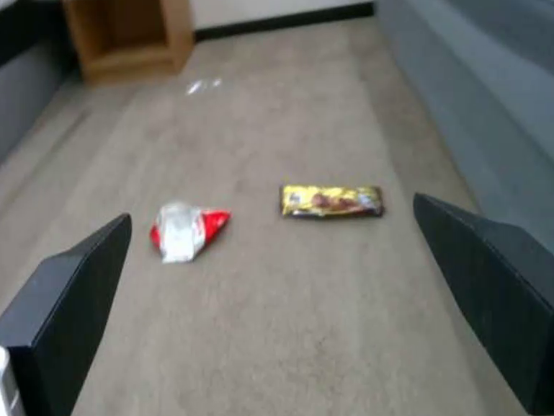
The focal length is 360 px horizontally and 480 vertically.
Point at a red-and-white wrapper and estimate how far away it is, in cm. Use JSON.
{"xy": [181, 231], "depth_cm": 69.1}
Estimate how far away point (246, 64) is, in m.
1.375
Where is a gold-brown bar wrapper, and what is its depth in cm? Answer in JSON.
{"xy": [300, 200], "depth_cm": 71.8}
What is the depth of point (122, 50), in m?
1.513
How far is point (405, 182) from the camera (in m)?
0.737
